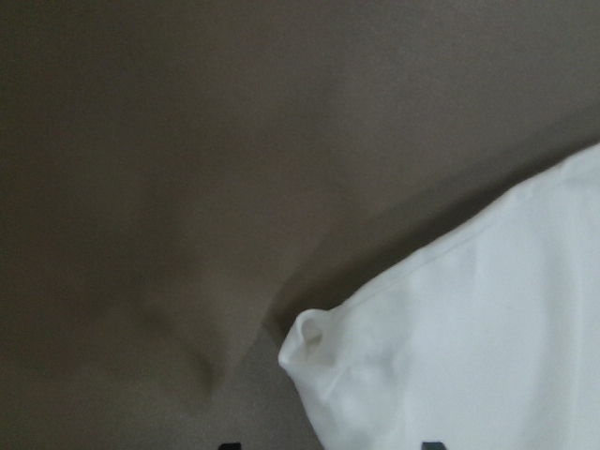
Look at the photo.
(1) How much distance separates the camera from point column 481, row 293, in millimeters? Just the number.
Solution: 200
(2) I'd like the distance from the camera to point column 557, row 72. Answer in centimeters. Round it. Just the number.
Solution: 19
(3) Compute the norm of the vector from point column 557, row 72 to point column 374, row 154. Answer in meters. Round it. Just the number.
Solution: 0.10
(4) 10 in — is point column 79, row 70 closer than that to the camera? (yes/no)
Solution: yes
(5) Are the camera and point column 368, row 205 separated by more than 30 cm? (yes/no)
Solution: no
